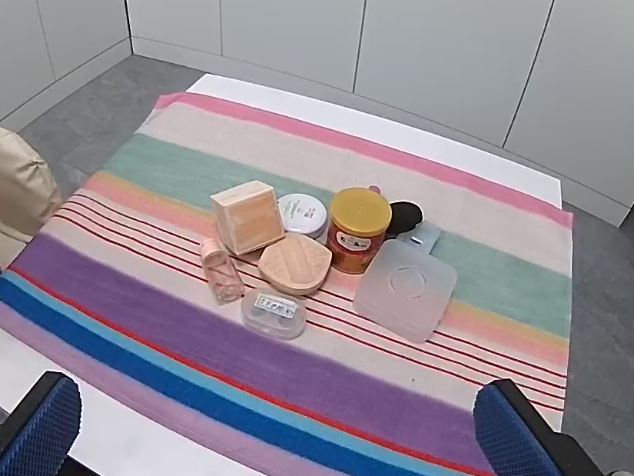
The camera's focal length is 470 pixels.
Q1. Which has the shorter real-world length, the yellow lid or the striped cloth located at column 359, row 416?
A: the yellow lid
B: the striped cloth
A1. A

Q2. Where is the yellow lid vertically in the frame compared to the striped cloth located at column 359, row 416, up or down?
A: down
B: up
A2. B

